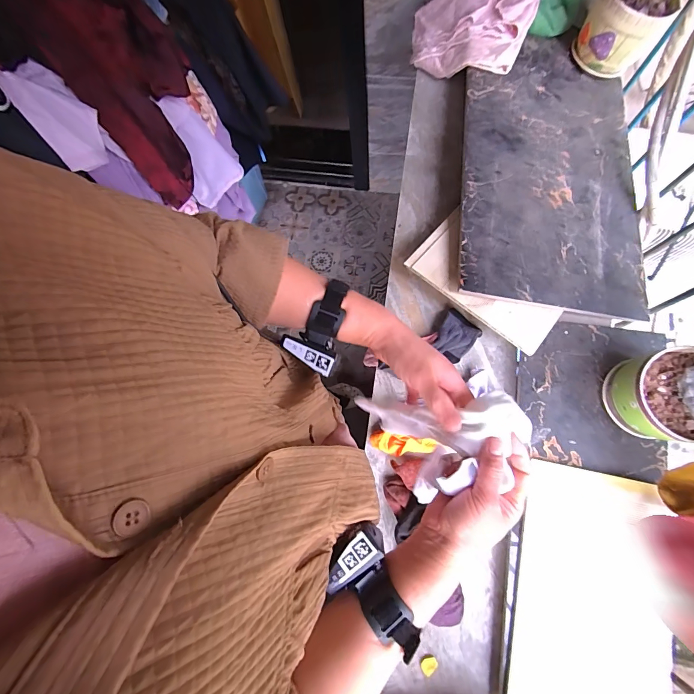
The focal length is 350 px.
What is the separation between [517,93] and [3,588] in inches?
37.57

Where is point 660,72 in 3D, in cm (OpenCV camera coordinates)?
(73.5, -64.3, 81.5)

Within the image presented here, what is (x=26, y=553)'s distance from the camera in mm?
136

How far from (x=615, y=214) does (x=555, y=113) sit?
24.0cm

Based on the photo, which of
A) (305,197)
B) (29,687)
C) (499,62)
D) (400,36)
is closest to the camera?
(29,687)

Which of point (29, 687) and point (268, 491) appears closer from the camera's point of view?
point (29, 687)

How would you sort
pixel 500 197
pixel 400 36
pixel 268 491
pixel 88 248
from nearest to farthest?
1. pixel 88 248
2. pixel 268 491
3. pixel 500 197
4. pixel 400 36

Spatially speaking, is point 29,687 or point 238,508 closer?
point 29,687

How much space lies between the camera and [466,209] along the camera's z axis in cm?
61.5

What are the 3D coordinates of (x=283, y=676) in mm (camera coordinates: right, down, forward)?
(-37, 192, 202)

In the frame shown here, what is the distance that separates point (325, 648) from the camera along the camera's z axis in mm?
304

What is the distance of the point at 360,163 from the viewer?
149.5 cm

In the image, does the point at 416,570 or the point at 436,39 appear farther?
the point at 436,39

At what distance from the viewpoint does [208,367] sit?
210 mm

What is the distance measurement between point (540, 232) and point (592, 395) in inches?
11.44

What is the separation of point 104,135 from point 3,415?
756 mm

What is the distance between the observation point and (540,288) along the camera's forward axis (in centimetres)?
58.9

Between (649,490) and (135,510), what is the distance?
0.677 metres

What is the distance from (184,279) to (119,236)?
0.048m

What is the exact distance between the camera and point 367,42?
956 millimetres

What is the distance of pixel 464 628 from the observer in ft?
1.748

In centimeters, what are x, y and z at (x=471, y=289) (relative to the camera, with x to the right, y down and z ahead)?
(20.6, -9.5, 57.6)

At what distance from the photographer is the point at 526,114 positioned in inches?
27.15
